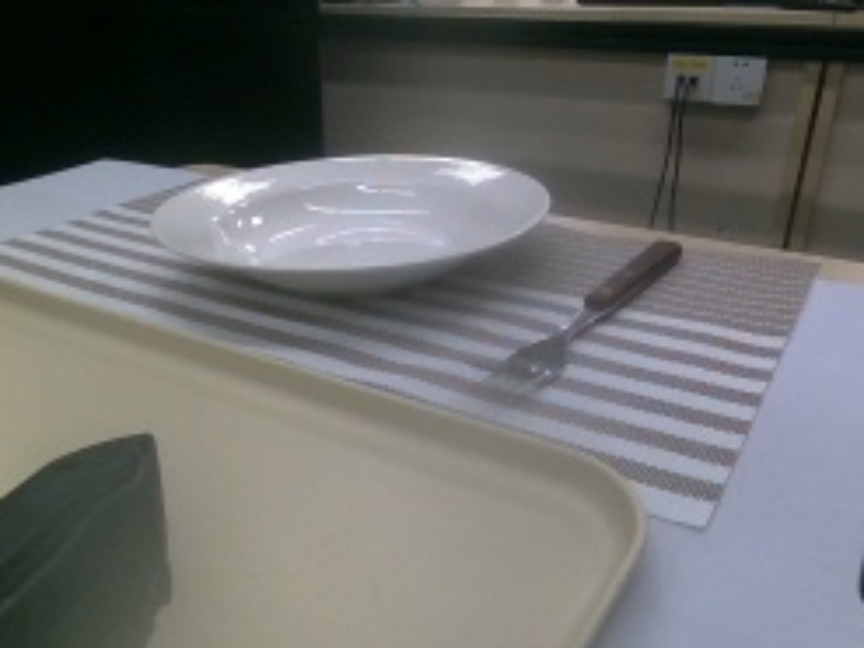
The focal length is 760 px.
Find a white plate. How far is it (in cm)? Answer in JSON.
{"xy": [358, 225], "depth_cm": 46.3}
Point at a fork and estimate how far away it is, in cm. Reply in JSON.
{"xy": [533, 369], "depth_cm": 31.3}
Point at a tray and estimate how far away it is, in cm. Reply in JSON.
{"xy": [404, 544], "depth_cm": 21.7}
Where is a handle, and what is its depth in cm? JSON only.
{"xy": [655, 260], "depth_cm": 39.6}
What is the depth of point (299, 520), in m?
0.228
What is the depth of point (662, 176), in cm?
145.7
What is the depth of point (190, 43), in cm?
111.6
